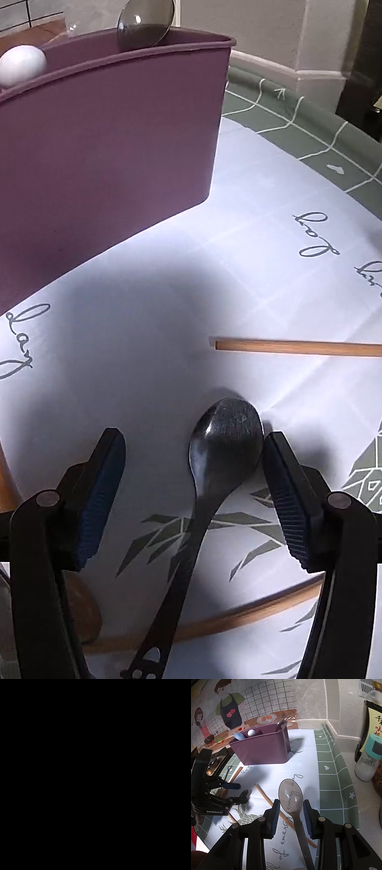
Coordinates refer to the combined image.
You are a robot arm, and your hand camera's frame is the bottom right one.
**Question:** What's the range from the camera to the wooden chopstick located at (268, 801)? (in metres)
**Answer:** 0.199 metres, roughly.

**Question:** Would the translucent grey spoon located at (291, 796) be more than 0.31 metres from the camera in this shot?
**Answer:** no

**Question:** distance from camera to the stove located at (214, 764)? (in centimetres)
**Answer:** Roughly 35.7 centimetres from the viewpoint.

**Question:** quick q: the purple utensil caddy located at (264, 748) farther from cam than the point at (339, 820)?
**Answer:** yes

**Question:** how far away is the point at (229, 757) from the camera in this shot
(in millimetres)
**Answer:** 398 millimetres or so.

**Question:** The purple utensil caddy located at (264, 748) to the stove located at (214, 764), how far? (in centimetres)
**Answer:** About 33.7 centimetres.

